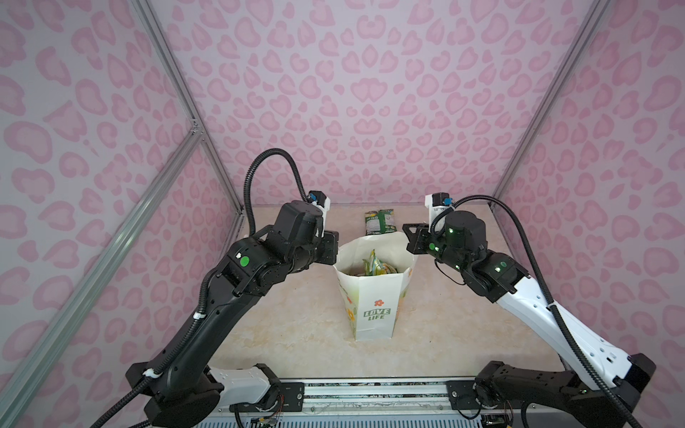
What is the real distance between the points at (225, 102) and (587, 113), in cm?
112.5
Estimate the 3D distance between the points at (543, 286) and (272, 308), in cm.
78.0
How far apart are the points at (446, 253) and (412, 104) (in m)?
0.608
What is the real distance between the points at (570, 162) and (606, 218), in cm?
21.2
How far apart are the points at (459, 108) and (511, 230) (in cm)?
57.6
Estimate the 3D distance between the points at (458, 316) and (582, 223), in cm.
47.2
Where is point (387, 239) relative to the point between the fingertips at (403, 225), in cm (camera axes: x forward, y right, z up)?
5.9, -3.4, -3.9
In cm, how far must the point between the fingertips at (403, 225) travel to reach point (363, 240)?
12.0
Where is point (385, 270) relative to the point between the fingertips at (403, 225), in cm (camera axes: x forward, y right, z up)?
7.1, -3.9, -12.9
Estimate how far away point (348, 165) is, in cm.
110.6
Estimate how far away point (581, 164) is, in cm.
81.4
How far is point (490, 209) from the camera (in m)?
1.231
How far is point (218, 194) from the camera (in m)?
1.104
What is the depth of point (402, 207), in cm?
123.4
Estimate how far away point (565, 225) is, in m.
0.880
